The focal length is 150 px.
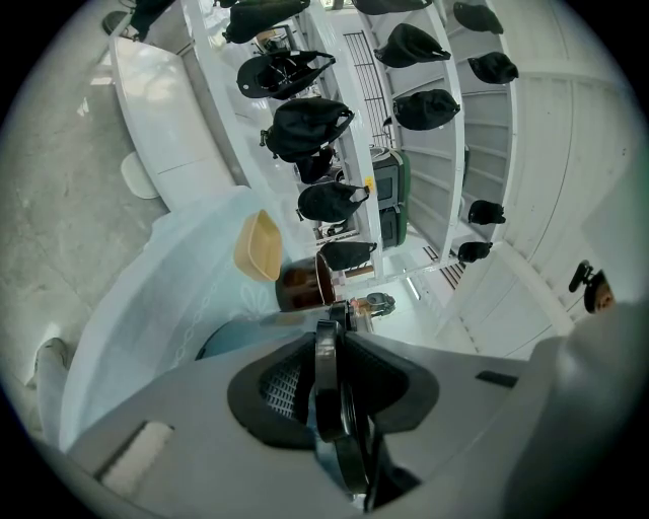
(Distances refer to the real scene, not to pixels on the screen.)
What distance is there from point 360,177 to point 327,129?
20.8cm

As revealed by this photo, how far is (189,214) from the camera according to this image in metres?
0.189

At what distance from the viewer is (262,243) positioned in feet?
1.274

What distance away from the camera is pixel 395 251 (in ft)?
3.735

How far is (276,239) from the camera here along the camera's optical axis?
0.414 meters

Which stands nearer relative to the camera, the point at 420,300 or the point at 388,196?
the point at 388,196

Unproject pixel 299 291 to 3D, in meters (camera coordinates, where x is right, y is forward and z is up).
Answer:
(-0.070, 0.381, -0.087)

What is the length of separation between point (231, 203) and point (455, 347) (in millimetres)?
4676

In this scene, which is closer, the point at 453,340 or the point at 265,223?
the point at 265,223

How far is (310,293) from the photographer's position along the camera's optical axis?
1.219ft

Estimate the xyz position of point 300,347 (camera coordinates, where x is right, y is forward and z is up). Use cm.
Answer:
(-1.6, 8.2, -5.3)

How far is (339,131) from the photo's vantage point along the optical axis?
0.387m

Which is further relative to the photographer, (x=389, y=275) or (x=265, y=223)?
(x=389, y=275)

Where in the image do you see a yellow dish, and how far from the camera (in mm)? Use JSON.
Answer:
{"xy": [260, 244], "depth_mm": 378}

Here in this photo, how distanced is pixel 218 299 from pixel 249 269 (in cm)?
8.4

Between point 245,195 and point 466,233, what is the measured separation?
4.702 ft

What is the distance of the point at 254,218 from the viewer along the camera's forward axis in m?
0.315

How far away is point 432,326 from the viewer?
3613 millimetres
